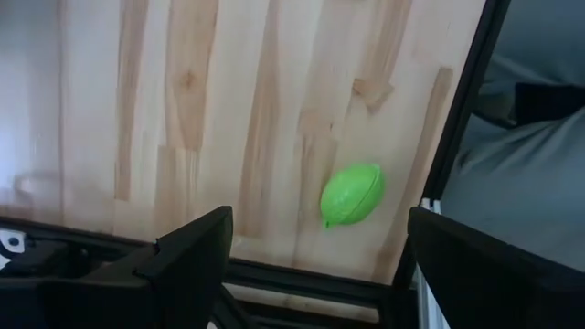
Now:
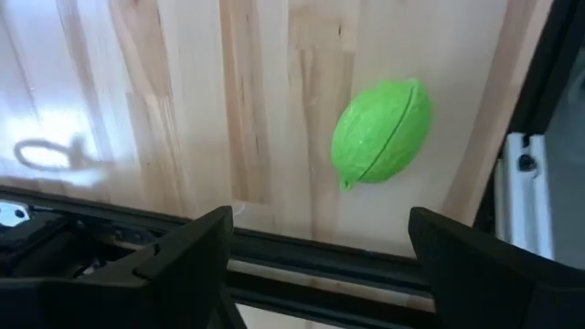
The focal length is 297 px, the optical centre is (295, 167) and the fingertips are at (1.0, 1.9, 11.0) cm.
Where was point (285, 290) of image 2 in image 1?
[266, 310]
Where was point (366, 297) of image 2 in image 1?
[328, 314]
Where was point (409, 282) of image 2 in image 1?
[365, 297]
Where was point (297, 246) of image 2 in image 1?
[281, 272]
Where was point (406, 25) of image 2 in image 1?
[371, 129]
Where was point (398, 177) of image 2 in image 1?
[359, 224]
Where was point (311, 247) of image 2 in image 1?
[290, 272]
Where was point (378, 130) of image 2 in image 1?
[357, 191]
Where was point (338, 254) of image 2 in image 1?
[311, 277]
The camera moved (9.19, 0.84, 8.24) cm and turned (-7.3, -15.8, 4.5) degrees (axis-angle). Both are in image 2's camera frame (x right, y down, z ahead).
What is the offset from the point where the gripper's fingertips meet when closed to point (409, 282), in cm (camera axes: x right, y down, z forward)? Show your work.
In image 1: (365, 297)
Lens distortion: small
Without the rotation = (365, 297) rotated by (7.3, 15.8, -4.5) degrees = (464, 256)
Disparity in x = 464 - 409 = 55 px
Pixels from centre = 464 - 295 = 169 px
Depth = (focal length · move right - pixels from centre · move ahead) / disparity = (297 · 9.19 - 169 · 8.24) / 55 = (2729.43 - 1392.56) / 55 = 1336.87 / 55 = 24.3 cm
Right of the camera ≈ 9.5 cm
Down from the camera ≈ 9.6 cm
From the fingertips = (right, down, depth) - fingertips = (9.5, 9.6, 24.3) - (1.0, 1.9, 11.0) = (8.5, 7.7, 13.3) cm
Would closing now pinch that exact spot? no
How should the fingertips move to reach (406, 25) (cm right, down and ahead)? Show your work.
In image 1: (371, 129)
Lens distortion: small
Without the rotation = (371, 129) rotated by (7.3, 15.8, -4.5) degrees = (466, 72)
Disparity in x = 466 - 406 = 60 px
Pixels from centre = 466 - 295 = 171 px
Depth = (focal length · move right - pixels from centre · move ahead) / disparity = (297 · 9.19 - 171 · 8.24) / 60 = (2729.43 - 1409.04) / 60 = 1320.39 / 60 = 22.0 cm
Right of the camera = (x - centre x) · depth / focal length = (406 - 295) · 22.0 / 297 = 8.2 cm
Down from the camera = (y - centre y) · depth / focal length = (25 - 167) · 22.0 / 297 = -10.5 cm
From the fingertips = (right, down, depth) - fingertips = (8.2, -10.5, 22.0) - (1.0, 1.9, 11.0) = (7.2, -12.4, 11.0) cm
Would closing now pinch that exact spot? no
